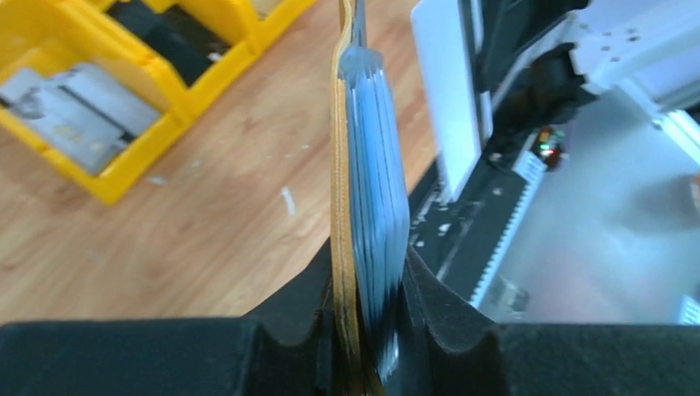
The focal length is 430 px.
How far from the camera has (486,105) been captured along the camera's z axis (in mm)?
193

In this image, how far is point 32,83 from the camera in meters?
0.43

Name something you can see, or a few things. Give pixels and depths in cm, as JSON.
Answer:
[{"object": "card holder", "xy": [345, 150], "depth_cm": 10.1}]

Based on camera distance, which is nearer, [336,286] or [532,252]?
[336,286]

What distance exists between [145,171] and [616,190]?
0.70 metres

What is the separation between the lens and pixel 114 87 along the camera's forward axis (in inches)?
17.91

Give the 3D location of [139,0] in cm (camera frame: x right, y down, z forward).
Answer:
(-23.3, -22.0, 48.9)

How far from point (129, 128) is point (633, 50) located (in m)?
0.55

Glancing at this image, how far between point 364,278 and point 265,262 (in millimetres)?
388

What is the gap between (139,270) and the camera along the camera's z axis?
432 millimetres

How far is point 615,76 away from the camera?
1.595 ft

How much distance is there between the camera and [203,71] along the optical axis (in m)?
0.49

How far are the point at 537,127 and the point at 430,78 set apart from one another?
1.708ft

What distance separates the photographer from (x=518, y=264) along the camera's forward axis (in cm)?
58.2

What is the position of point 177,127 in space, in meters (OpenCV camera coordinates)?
(-0.175, -0.072, 0.448)

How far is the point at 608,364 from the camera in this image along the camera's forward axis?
31 millimetres

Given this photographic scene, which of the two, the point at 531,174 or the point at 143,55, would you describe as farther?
the point at 531,174
